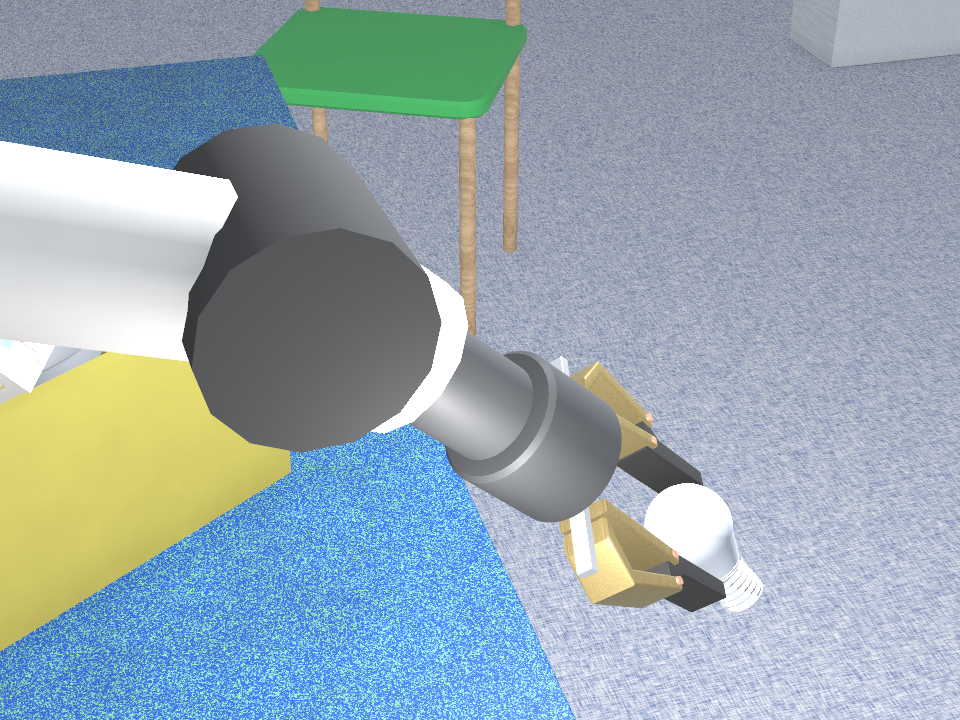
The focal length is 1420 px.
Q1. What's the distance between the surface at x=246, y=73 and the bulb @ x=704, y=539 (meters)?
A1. 1.28 metres

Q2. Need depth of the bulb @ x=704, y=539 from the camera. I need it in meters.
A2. 0.75 metres

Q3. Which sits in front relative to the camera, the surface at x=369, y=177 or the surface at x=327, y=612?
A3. the surface at x=327, y=612

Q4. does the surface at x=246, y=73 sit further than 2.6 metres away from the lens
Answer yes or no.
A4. no

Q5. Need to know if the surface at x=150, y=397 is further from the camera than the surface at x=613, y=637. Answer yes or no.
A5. no

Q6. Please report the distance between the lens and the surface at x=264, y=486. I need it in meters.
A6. 1.10 metres

